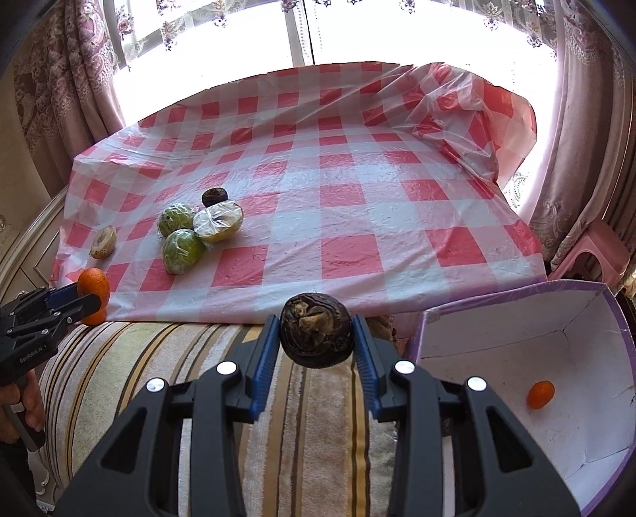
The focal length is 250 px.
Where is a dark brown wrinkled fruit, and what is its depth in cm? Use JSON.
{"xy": [317, 336], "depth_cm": 10.9}
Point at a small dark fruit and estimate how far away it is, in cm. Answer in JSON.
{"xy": [217, 194], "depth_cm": 33.3}
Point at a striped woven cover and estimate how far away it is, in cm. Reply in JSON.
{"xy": [314, 455], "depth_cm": 11.6}
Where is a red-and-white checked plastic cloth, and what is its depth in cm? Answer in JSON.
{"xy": [361, 173], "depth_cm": 35.1}
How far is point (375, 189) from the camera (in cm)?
31.6
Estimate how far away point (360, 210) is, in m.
0.288
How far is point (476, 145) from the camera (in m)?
0.296
